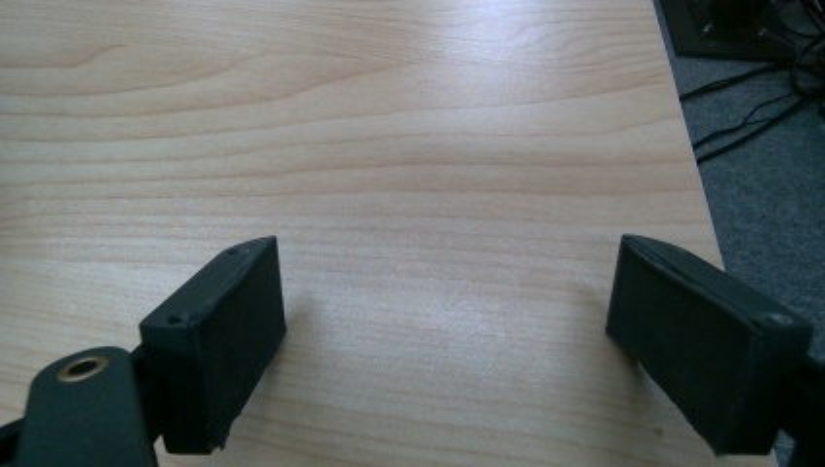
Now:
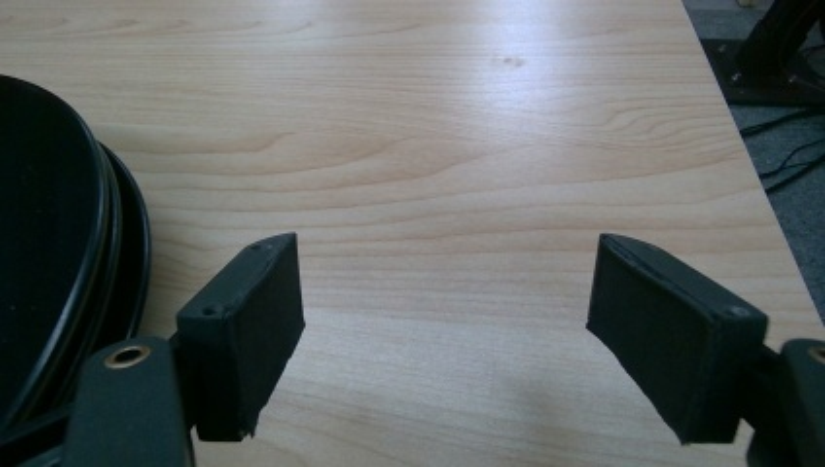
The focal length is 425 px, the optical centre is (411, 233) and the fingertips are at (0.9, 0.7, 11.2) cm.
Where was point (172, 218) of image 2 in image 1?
out of view
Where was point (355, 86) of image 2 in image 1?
out of view
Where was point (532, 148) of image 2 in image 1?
[415, 67]
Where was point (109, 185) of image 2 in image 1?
out of view
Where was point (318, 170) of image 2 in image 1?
[146, 91]
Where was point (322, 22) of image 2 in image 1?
out of view
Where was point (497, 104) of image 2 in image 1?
[382, 13]
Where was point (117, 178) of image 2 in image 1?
out of view
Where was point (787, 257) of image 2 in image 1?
[698, 200]
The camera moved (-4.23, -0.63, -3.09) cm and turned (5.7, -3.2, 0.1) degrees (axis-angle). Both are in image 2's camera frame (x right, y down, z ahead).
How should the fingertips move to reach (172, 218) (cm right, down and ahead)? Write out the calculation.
Same point in image 1: out of view, so can't triangulate
Depth ≈ 17.4 cm
Right of the camera = (x - centre x) * depth / focal length = (172 - 411) * 17.4 / 425 = -9.8 cm
Down from the camera = (y - centre y) * depth / focal length = (218 - 233) * 17.4 / 425 = -0.6 cm
Offset = (right, down, depth) - fingertips = (-9.8, -0.6, 17.4) - (0.9, 0.7, 11.2) = (-10.7, -1.3, 6.2) cm
Would the fingertips close on that exact spot? no
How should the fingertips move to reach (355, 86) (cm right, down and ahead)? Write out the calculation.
Same point in image 1: out of view, so can't triangulate
Depth ≈ 21.6 cm
Right of the camera = (x - centre x) * depth / focal length = (355 - 411) * 21.6 / 425 = -2.8 cm
Down from the camera = (y - centre y) * depth / focal length = (86 - 233) * 21.6 / 425 = -7.5 cm
Offset = (right, down, depth) - fingertips = (-2.8, -7.5, 21.6) - (0.9, 0.7, 11.2) = (-3.7, -8.2, 10.4) cm
Would the fingertips close on that exact spot? no
